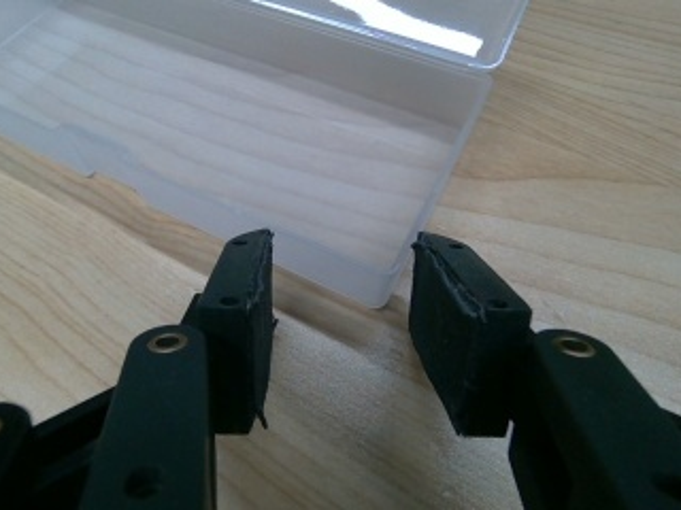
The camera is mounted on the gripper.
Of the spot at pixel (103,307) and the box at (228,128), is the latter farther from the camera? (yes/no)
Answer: Yes
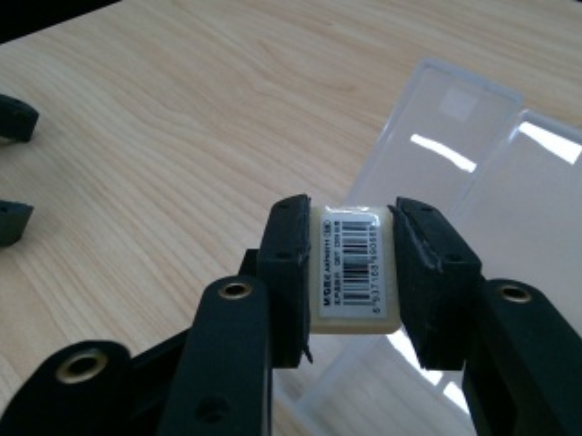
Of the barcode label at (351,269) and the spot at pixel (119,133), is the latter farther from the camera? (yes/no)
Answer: Yes
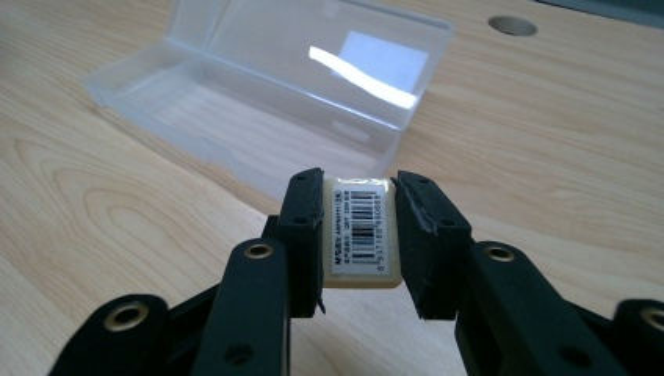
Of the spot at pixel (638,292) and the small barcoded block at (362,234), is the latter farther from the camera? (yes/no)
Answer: No
